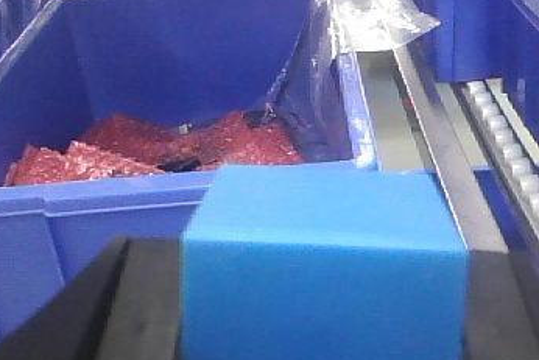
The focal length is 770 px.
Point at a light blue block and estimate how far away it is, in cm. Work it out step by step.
Position in the image: (323, 356)
Opposite edges: (184, 330), (463, 330)
Span in pixels = 463 - 184 = 279 px
Real span: about 3.3 cm
Depth = focal length * real span / span in pixels = 770 * 3.3 / 279 = 9.1 cm
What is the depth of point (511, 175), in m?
0.836
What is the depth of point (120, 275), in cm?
10.2
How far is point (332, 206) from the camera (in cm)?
9.5
